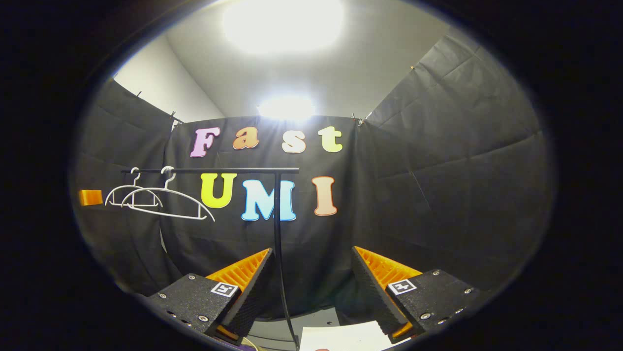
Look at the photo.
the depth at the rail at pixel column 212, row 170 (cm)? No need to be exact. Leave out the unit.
41

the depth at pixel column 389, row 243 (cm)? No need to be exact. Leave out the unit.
62

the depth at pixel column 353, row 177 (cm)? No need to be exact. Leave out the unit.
113

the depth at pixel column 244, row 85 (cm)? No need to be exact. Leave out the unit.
208

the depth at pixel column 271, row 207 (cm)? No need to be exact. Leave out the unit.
99

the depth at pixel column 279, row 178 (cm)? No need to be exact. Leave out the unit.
44

